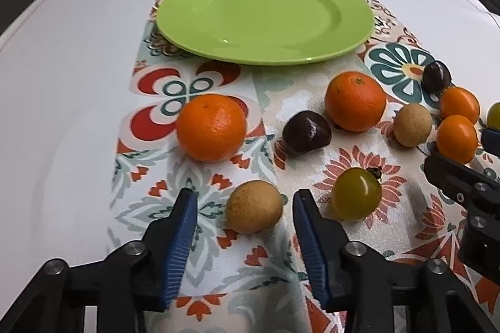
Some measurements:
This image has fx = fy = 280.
The tan round fruit located at [253, 208] less wide than 1.1 centimetres? Answer yes or no.
No
Estimate how far from the lens the green plate is. Measure in centimeters. A rough figure will do. Say it as you would aloud.
Twenty-seven centimetres
So how far away from us is the green tomato located at [358, 190] in this picture, in centimeters? A rough figure will do. Say it as you would aloud.
Twelve centimetres
